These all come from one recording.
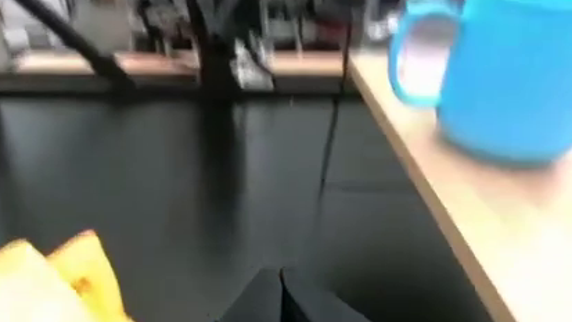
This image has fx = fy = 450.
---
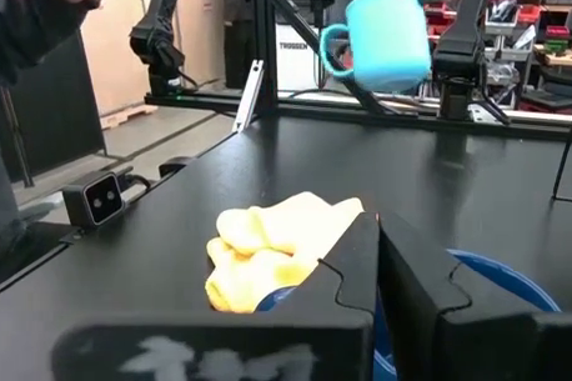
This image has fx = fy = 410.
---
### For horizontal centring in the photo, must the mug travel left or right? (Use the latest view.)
left

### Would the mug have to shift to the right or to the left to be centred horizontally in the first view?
left

